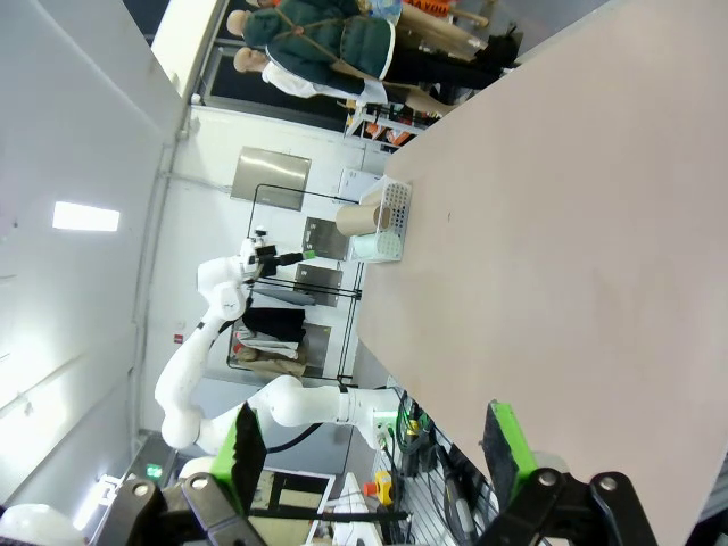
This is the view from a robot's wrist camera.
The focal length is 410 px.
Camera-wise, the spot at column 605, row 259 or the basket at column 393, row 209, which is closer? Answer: the spot at column 605, row 259
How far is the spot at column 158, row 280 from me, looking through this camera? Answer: 400 centimeters
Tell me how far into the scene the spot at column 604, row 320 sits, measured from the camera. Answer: 35 centimeters
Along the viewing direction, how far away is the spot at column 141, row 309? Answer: 382 centimeters
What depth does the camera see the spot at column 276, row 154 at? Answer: 421 centimeters
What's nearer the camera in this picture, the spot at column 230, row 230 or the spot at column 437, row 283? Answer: the spot at column 437, row 283
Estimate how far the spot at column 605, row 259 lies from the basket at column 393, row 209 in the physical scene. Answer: 69 centimeters
